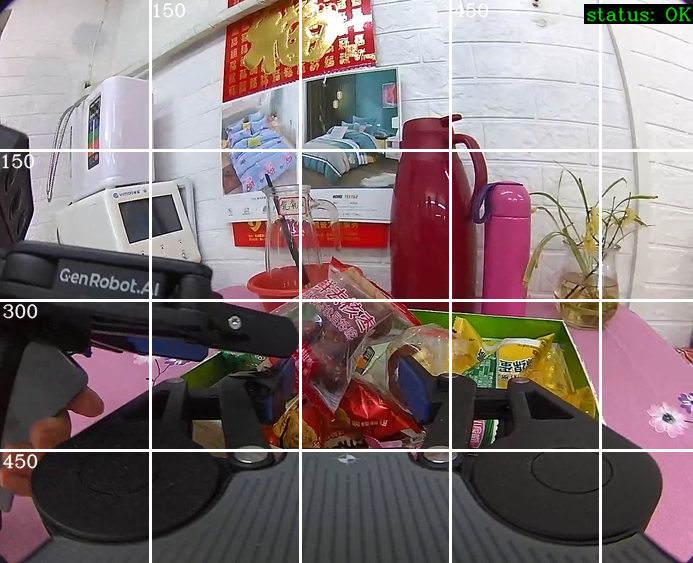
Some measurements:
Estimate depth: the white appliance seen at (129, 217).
22.4 inches, roughly.
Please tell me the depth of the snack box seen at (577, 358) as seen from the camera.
I'd estimate 7.6 inches.
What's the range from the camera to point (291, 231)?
That's 19.7 inches.
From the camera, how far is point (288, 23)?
That's 20.3 inches.
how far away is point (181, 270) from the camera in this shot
3.1 inches.
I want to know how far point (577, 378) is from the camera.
Somewhere near 7.2 inches.
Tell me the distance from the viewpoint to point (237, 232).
About 27.2 inches.
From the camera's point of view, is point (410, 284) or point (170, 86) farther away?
Farther: point (170, 86)
